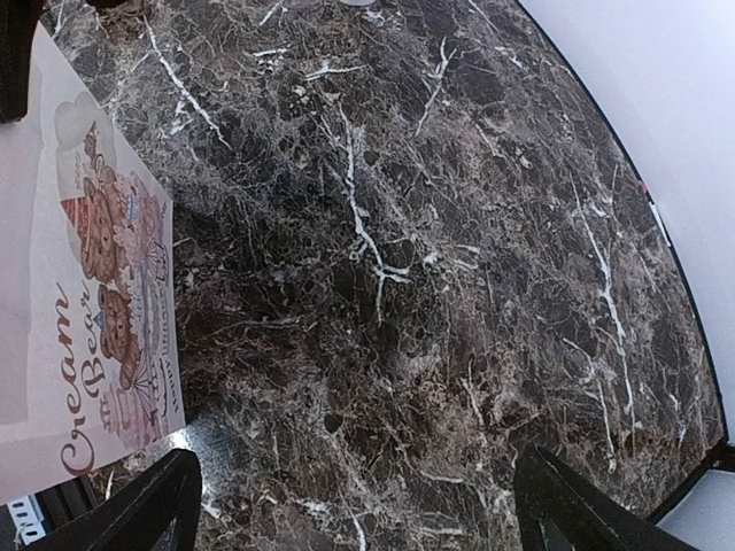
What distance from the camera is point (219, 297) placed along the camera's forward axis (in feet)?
1.076

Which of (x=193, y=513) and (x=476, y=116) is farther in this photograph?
(x=476, y=116)

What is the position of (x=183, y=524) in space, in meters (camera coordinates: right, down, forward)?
(-0.044, 0.063, 0.080)

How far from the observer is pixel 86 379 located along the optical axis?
0.163 meters

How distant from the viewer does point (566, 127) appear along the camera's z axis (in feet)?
1.363

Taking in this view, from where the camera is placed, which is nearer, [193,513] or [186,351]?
[193,513]

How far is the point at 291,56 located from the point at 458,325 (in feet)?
1.115

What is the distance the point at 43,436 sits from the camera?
0.379 feet

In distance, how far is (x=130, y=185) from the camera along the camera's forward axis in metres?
0.242

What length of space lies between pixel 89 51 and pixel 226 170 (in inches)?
11.79

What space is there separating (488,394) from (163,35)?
0.549 meters

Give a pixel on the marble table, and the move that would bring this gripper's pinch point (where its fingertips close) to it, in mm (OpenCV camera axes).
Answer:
[436,287], offset (72, -42, 257)

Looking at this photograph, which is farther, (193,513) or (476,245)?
(476,245)

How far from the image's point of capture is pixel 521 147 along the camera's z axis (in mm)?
398

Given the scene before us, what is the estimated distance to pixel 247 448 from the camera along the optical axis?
0.302 metres

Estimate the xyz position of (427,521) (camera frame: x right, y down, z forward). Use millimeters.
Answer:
(64, 220, 302)

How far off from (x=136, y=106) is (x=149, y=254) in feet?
0.692

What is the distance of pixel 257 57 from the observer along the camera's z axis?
15.36 inches
